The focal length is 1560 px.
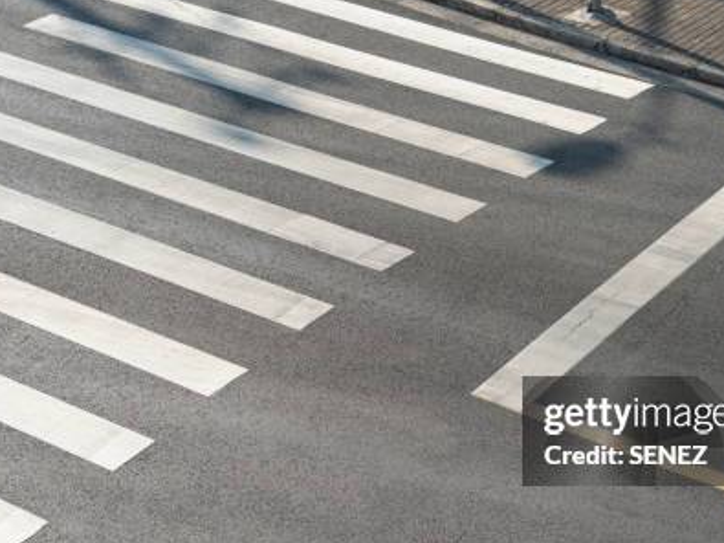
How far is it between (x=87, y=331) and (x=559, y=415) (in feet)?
11.6

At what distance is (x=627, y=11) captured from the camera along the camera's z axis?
1610cm

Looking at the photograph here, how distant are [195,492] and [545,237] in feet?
12.8

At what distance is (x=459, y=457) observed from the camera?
9.92 meters

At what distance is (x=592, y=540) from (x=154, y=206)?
5293 mm

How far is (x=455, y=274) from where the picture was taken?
11.8 m

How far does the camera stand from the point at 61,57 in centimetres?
1564

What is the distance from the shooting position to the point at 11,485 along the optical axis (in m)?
9.92

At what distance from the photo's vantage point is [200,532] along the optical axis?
9.41m

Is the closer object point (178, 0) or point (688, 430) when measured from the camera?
point (688, 430)

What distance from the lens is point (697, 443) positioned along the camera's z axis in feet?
32.6

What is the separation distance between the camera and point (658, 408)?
33.8ft

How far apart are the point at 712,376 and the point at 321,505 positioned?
2.90 m

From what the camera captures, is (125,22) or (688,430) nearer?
(688,430)

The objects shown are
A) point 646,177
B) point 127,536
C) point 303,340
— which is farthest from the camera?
point 646,177

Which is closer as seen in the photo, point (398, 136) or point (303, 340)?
point (303, 340)

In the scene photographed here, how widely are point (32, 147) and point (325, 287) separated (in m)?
3.65

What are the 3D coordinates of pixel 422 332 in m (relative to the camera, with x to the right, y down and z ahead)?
(0.43, 0.44, 11.13)

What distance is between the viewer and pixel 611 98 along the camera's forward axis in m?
14.6

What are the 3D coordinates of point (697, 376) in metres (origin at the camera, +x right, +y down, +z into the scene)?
(2.29, 0.72, 10.55)

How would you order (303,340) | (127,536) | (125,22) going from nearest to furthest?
(127,536) < (303,340) < (125,22)

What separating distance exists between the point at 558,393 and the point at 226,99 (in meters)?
5.59

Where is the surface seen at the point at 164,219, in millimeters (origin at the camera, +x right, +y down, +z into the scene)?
(-1606, -423, 12716)
